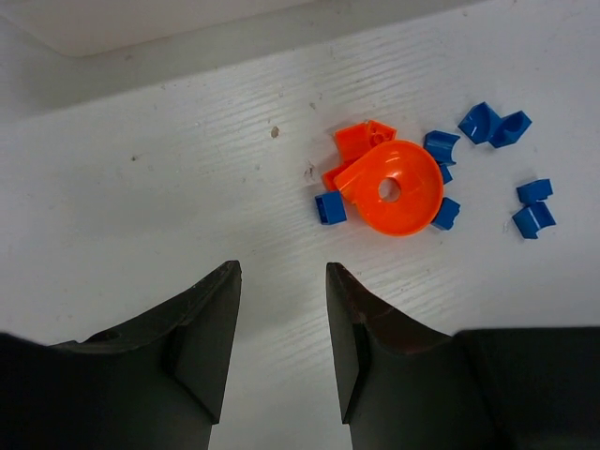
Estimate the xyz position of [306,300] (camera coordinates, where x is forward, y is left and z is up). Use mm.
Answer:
(193, -2, -37)

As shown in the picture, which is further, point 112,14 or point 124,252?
point 124,252

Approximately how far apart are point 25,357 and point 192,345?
4.8 centimetres

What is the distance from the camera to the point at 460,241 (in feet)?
0.682

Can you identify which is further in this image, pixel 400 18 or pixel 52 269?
pixel 400 18

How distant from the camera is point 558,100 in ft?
0.711

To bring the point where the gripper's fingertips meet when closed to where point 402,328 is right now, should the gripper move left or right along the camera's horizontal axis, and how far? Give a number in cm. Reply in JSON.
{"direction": "right", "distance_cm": 2.8}

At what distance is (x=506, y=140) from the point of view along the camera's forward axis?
19.7 cm

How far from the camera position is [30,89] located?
0.551 feet

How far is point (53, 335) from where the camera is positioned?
0.566 ft

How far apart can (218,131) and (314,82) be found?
56 millimetres

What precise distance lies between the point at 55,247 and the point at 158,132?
7.3cm

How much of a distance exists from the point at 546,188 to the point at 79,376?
23.7 cm

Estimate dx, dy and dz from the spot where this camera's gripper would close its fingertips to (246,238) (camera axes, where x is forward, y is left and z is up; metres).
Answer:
(0.037, 0.023, 0.012)

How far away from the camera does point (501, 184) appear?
0.211 metres

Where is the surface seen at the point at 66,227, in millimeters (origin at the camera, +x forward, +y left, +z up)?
(172, 112, 1)

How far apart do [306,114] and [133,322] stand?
140 mm

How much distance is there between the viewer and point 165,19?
15.8cm

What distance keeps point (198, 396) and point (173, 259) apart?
0.338 feet

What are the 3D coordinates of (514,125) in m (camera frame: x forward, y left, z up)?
(0.198, -0.115, 0.057)

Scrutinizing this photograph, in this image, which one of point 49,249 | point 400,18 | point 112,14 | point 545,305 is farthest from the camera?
point 545,305

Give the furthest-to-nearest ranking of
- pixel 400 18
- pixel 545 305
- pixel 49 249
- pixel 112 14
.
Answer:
pixel 545 305
pixel 400 18
pixel 49 249
pixel 112 14

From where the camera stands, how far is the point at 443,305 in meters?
0.207

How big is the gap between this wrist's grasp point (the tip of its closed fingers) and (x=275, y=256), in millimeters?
41

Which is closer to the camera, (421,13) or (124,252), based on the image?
(124,252)

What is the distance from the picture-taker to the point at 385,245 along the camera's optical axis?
20.0 centimetres

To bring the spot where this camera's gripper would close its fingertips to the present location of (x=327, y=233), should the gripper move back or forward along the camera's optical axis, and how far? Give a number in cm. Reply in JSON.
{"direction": "forward", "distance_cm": 4.5}
